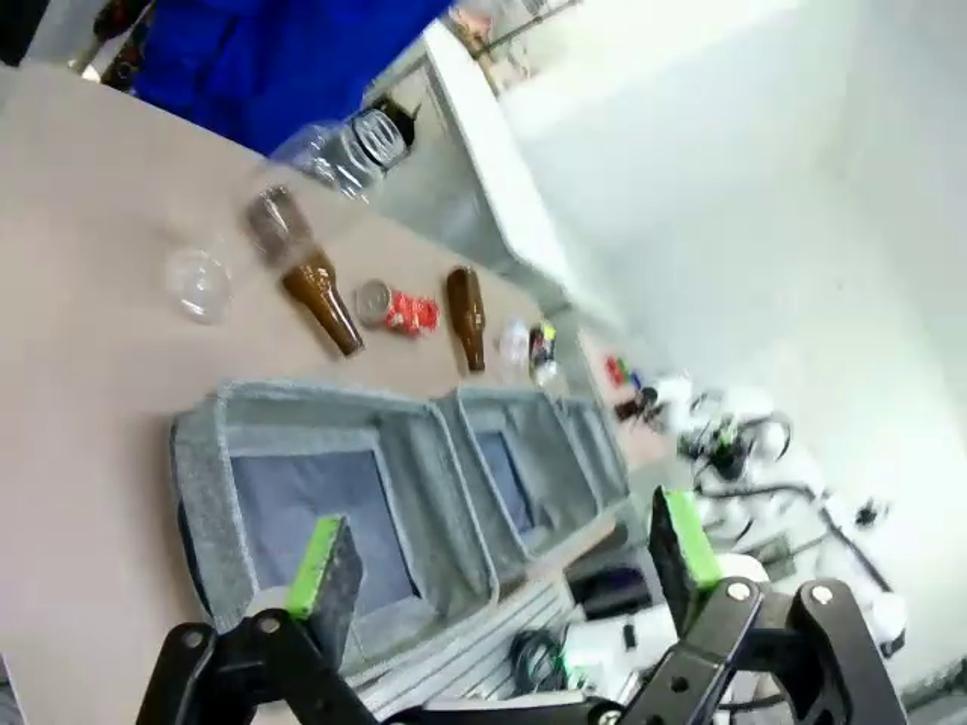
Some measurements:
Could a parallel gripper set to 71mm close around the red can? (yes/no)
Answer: Yes.
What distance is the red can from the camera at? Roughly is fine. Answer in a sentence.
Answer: The depth at the red can is 643mm.
